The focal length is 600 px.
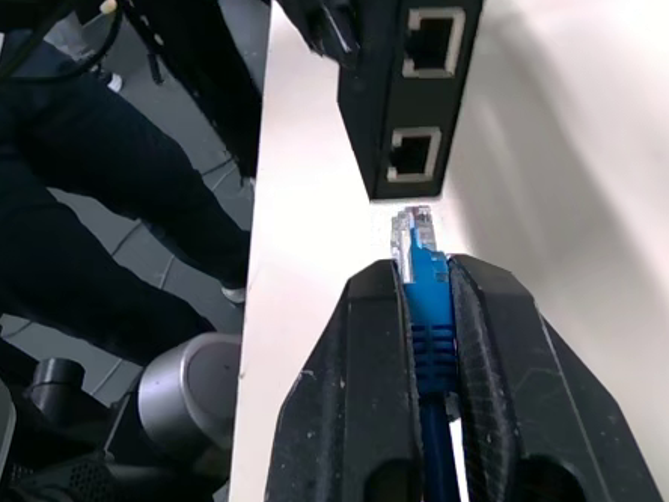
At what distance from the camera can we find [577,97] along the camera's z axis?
0.234 meters

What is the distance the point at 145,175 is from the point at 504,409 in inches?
35.27

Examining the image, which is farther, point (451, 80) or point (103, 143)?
point (103, 143)

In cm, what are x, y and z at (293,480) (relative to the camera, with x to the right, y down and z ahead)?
(-0.4, 2.3, 6.1)

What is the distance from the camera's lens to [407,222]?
10.1cm

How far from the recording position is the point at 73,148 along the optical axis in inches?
31.88

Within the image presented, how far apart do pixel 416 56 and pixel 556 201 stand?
117mm

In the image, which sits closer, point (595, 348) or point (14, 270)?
point (595, 348)

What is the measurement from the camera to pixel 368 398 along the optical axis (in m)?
0.063

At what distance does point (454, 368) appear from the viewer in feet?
0.268

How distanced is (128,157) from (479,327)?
2.857ft

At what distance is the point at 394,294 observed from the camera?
79 mm

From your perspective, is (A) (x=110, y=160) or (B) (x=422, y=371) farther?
(A) (x=110, y=160)

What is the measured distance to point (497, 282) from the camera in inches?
3.17

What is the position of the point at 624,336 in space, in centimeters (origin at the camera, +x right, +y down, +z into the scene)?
(8.7, 2.6, 17.5)

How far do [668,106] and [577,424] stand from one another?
0.639 ft

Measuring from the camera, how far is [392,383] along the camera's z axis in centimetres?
6.5

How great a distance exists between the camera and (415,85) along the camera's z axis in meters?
0.120

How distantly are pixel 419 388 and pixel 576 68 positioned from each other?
20.8 cm

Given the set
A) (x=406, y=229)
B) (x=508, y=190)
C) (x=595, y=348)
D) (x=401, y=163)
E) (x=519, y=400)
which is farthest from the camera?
(x=508, y=190)

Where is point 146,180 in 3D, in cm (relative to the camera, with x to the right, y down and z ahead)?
(-28.1, -10.7, 90.1)

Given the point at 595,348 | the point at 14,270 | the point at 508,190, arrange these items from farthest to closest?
the point at 14,270, the point at 508,190, the point at 595,348
